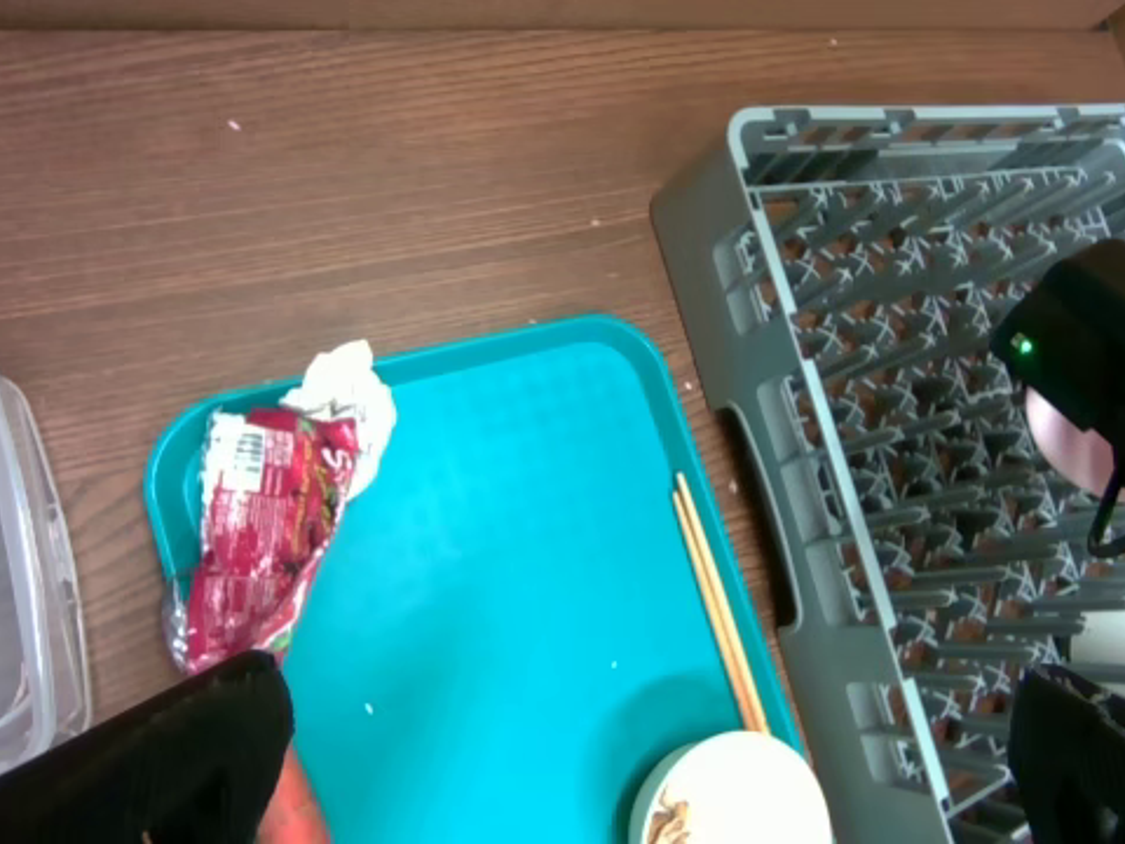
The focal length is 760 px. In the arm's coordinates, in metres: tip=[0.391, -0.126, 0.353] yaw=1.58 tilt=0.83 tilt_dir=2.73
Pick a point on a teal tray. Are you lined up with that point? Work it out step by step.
Teal tray: pixel (505, 624)
Spot straight below the gripper: (375, 653)
Error right in the image ~ 0.070 m
Error up in the image ~ 0.016 m
Image right, in the arm's axes = (cos(yaw), sin(yaw)) = (cos(1.58), sin(1.58)) = (-0.009, 1.000)
Image up, in the arm's axes = (-sin(yaw), cos(yaw)) = (-1.000, -0.009)
Move = error right * image right + error up * image up = 0.070 * (-0.009, 1.000) + 0.016 * (-1.000, -0.009) = (-0.017, 0.070) m
Target = tip + move = (0.391, -0.126) + (-0.017, 0.070) = (0.374, -0.056) m
Length of the move = sqrt((-0.017)**2 + 0.070**2) = 0.072 m
Lined up (within 0.02 m)? 0.072 >= 0.02, so no
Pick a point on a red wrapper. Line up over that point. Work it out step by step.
Red wrapper: pixel (277, 472)
Spot straight below the gripper: (375, 653)
Error right in the image ~ -0.059 m
Error up in the image ~ 0.088 m
Image right, in the arm's axes = (cos(yaw), sin(yaw)) = (cos(1.58), sin(1.58)) = (-0.009, 1.000)
Image up, in the arm's axes = (-sin(yaw), cos(yaw)) = (-1.000, -0.009)
Move = error right * image right + error up * image up = -0.059 * (-0.009, 1.000) + 0.088 * (-1.000, -0.009) = (-0.087, -0.060) m
Target = tip + move = (0.391, -0.126) + (-0.087, -0.060) = (0.304, -0.186) m
Length of the move = sqrt((-0.087)**2 + (-0.060)**2) = 0.106 m
Lined up already (within 0.02 m)? 0.106 >= 0.02, so no
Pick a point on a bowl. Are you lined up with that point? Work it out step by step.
Bowl: pixel (746, 786)
Spot straight below the gripper: (375, 653)
Error right in the image ~ 0.217 m
Error up in the image ~ -0.075 m
Image right, in the arm's axes = (cos(yaw), sin(yaw)) = (cos(1.58), sin(1.58)) = (-0.009, 1.000)
Image up, in the arm's axes = (-sin(yaw), cos(yaw)) = (-1.000, -0.009)
Move = error right * image right + error up * image up = 0.217 * (-0.009, 1.000) + (-0.075) * (-1.000, -0.009) = (0.073, 0.218) m
Target = tip + move = (0.391, -0.126) + (0.073, 0.218) = (0.464, 0.092) m
Length of the move = sqrt(0.073**2 + 0.218**2) = 0.230 m
Lined up (within 0.02 m)? 0.230 >= 0.02, so no
